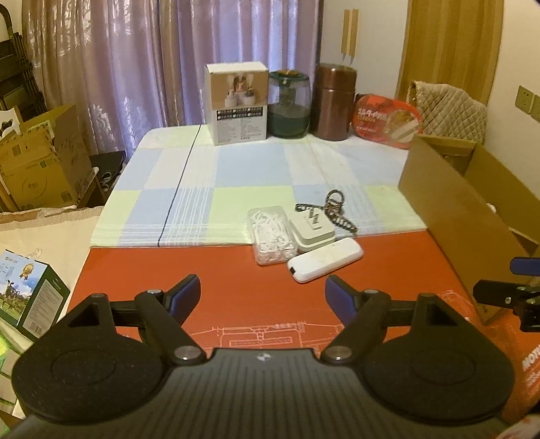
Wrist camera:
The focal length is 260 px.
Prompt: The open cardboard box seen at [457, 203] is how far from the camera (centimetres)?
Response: Depth: 32.2 cm.

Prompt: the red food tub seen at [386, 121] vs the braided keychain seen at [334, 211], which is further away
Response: The red food tub.

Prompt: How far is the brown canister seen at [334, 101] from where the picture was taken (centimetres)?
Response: Roughly 57.1 cm.

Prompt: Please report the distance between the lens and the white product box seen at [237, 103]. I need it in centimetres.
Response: Its depth is about 53.1 cm.

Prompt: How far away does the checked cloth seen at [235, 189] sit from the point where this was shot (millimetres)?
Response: 468 mm or so.

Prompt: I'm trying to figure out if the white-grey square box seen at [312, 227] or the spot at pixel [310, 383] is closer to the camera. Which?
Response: The spot at pixel [310, 383] is nearer the lens.

